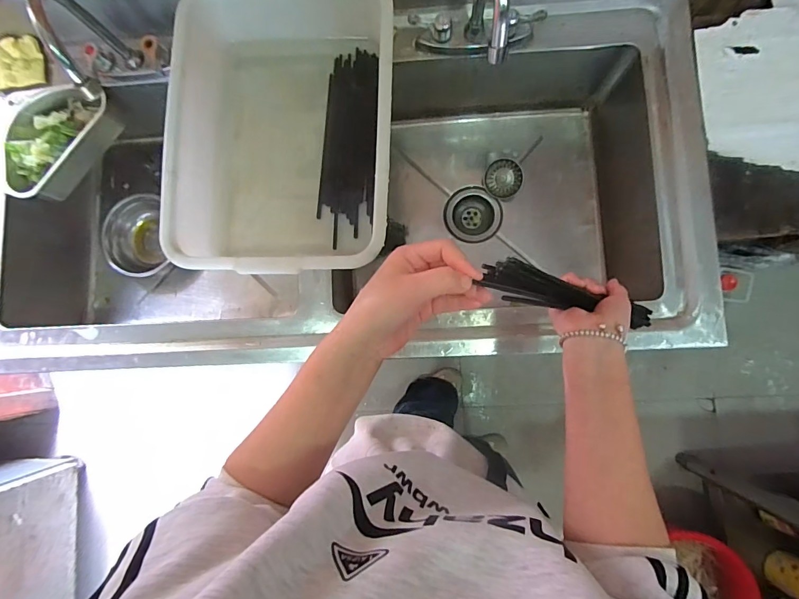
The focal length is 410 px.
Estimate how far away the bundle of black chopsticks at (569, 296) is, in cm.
43.9
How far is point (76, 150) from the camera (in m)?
0.683
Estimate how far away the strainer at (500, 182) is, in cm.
80.4
